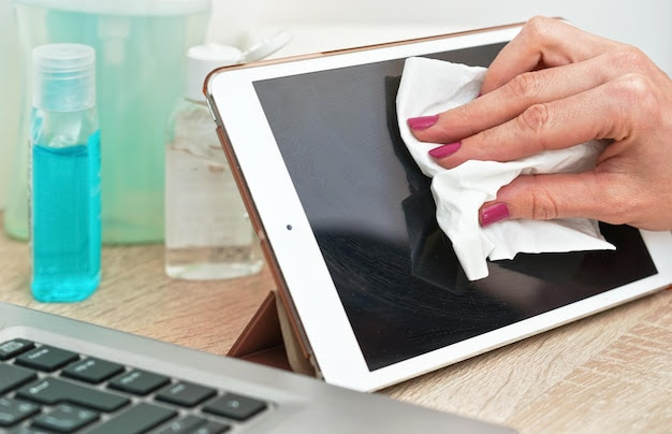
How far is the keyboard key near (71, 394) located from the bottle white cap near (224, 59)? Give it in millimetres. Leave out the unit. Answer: 214
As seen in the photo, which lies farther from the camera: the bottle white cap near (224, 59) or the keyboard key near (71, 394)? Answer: bottle white cap
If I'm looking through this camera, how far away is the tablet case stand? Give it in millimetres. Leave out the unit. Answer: 560
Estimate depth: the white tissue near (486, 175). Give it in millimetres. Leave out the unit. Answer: 567
